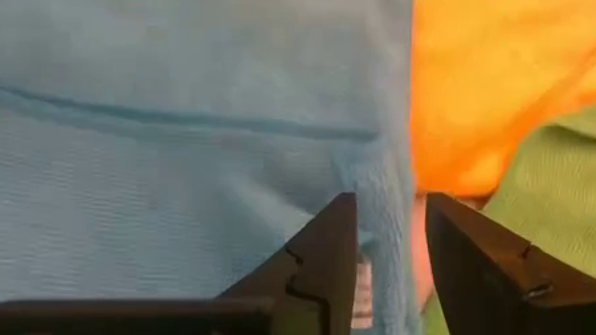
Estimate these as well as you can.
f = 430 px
**Question:** Relative to the claw's center line in the wrist camera, how far up or down is the small white woven label at x=362, y=314 in centimeters? Reply in plain English.
**Answer:** Shift 6.0 cm down to line up.

**Question:** How far left/right must the TCP travel to sit in line with the small white woven label at x=362, y=314 in centimeters? Reply in plain English.
**Answer:** I'd say 0.6 cm to the left.

**Question:** Relative to where the hand is now, is the blue towel at x=167, y=76 left or right? Reply in plain English.
**Answer:** It's left for the blue towel at x=167, y=76.

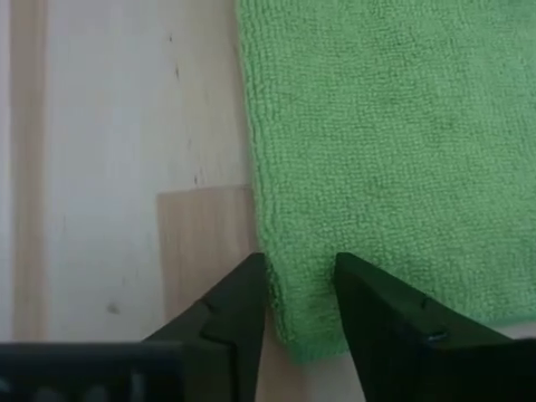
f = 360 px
**Question:** Relative to the claw's center line in the wrist camera, how far up or down is the green towel at x=434, y=105 in centimeters? Reply in plain English.
**Answer:** Shift 4.3 cm up to line up.

**Question:** How far left/right must the TCP travel to sit in line with the green towel at x=434, y=105 in centimeters? Reply in plain English.
**Answer:** I'd say 4.9 cm to the right.

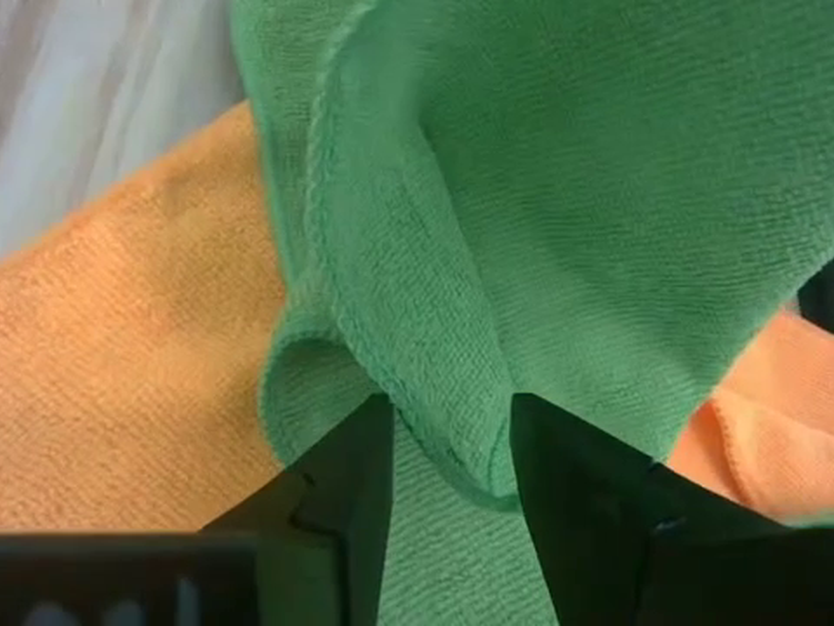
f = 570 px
**Question:** Relative to the claw's center line in the wrist camera, how far up or down is the green towel at x=575, y=173 in centimeters? Reply in plain English.
**Answer:** Shift 4.0 cm up to line up.

**Question:** How far left/right must the TCP travel to sit in line with the orange towel at x=51, y=392 in centimeters? Reply in plain English.
**Answer:** I'd say 8.5 cm to the left.

